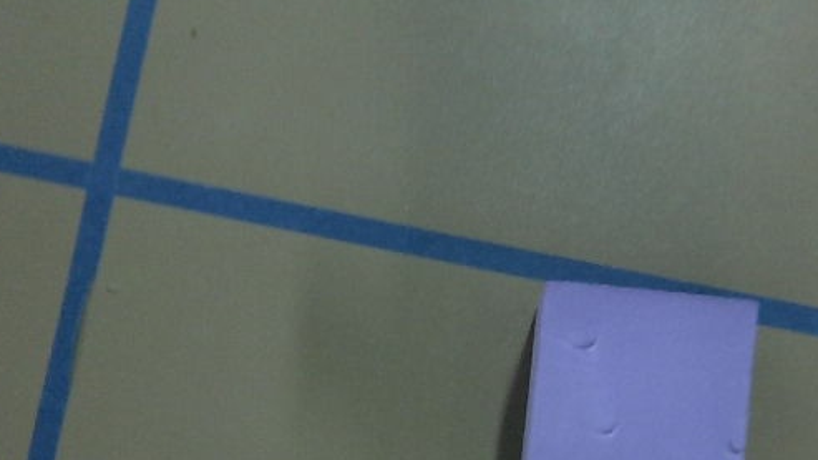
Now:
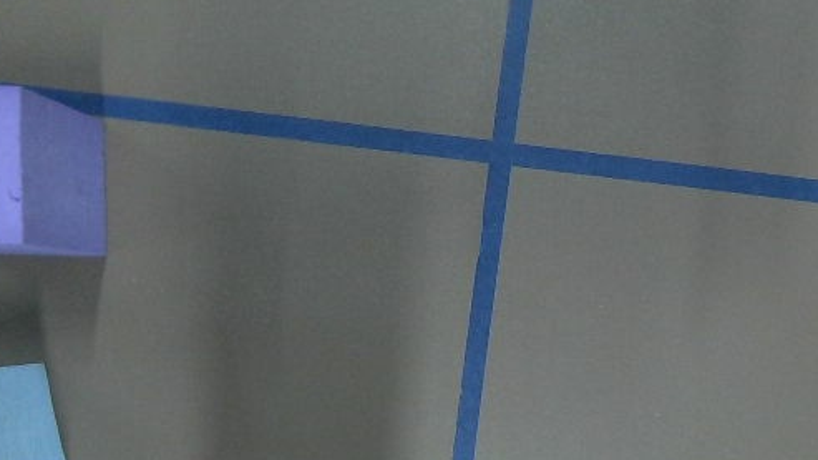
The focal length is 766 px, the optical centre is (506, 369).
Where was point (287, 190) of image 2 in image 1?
out of view
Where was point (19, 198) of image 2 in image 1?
[741, 452]
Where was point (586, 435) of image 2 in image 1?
out of view
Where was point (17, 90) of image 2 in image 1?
[755, 309]
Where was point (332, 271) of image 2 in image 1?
out of view
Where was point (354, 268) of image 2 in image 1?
out of view
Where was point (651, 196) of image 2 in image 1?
out of view
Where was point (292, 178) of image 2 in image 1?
out of view
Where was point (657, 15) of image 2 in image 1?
out of view
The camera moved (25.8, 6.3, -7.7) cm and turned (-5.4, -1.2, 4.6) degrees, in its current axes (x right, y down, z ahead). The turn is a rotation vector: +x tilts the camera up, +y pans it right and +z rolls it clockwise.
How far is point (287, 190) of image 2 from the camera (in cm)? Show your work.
Same point in image 1: out of view, so can't triangulate
Depth by eye ≈ 34.8 cm
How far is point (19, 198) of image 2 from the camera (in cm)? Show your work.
Same point in image 1: (741, 452)
Lens distortion: small
Corrected for the turn = (741, 452) rotated by (5.4, 1.2, -4.6) degrees = (761, 360)
Parallax in x = 761 - 19 = 742 px
Pixels from centre = 761 - 506 = 255 px
Depth = (focal length · move right - pixels from centre · move ahead) / parallax = (766 · 25.8 - 255 · (-7.7)) / 742 = (19762.8 - (-1963.5)) / 742 = 21726.3 / 742 = 29.3 cm
